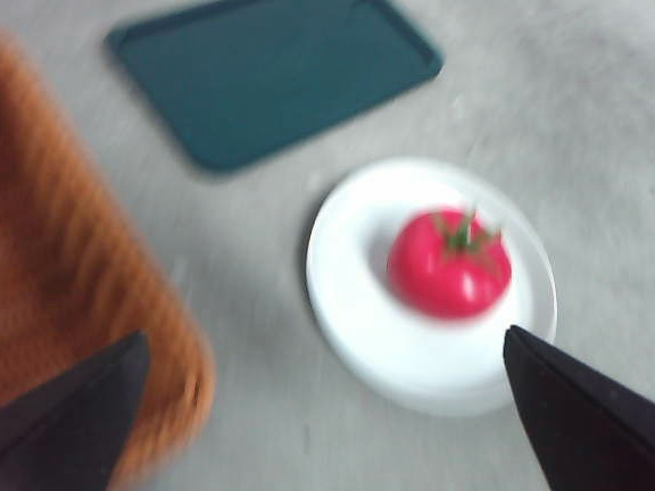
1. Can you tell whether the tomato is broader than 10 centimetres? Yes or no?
No.
